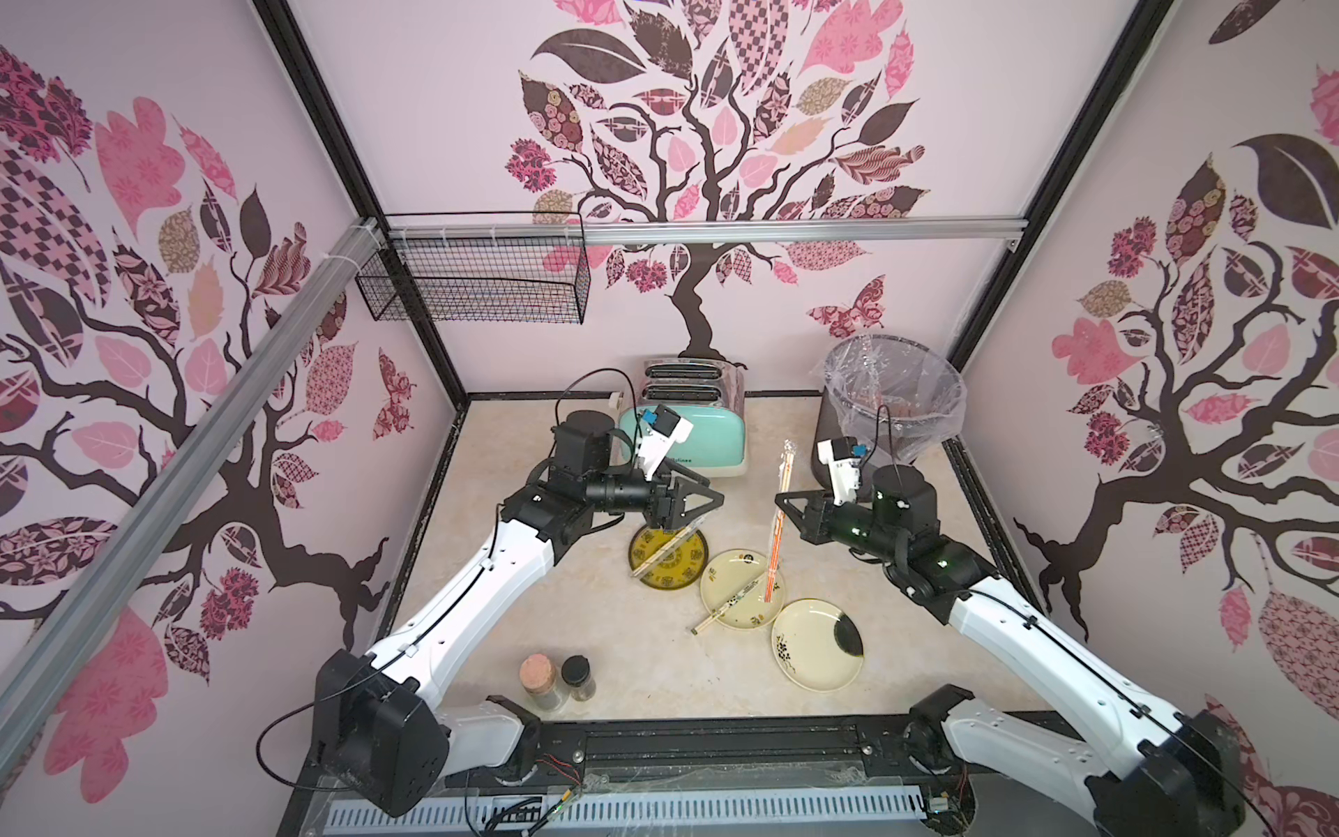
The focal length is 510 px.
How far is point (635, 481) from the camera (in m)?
0.636
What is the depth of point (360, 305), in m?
0.852
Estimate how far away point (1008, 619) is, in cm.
50.4
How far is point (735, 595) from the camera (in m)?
0.891
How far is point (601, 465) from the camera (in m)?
0.600
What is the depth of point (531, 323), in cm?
89.7
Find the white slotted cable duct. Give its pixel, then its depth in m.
(897, 802), 0.720 m
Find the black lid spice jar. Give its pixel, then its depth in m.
(576, 668), 0.739 m
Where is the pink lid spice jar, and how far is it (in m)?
(538, 673), 0.726 m
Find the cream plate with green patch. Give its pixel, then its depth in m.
(816, 645), 0.859 m
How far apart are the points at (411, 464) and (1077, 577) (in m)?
1.266
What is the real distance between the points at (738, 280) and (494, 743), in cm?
90.2
